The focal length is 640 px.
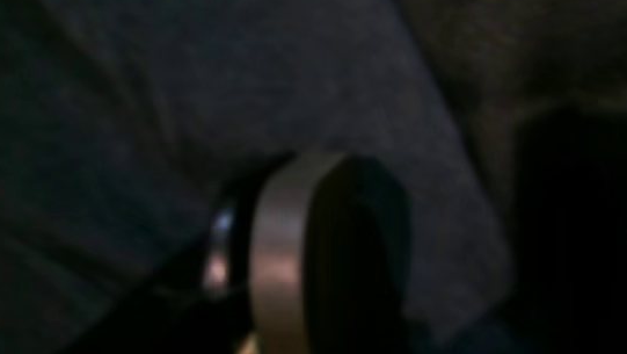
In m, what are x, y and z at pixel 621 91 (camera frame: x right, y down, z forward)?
(0.052, -0.015, 0.102)

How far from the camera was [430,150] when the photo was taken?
0.345ft

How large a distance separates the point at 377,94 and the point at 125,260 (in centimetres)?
5.9

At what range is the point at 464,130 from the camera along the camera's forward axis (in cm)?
10.6

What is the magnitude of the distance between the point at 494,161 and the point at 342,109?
0.027 meters

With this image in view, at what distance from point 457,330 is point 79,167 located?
0.077 meters

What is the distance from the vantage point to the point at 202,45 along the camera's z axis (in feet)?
0.384

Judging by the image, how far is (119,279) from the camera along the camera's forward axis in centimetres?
13.2

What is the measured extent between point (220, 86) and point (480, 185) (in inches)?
1.86

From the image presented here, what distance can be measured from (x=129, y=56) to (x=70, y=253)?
0.135ft

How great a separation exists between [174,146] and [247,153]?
0.014 meters

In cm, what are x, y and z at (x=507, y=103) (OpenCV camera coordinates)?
(3.4, -1.3, 10.8)

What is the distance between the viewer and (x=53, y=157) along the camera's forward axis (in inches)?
5.26

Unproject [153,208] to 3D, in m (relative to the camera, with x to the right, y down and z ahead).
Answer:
(-0.028, 0.006, 0.127)

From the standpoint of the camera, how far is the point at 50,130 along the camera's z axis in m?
0.133

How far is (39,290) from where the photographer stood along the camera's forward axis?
142mm

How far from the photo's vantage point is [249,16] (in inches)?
4.53

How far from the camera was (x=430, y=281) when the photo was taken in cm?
10.8
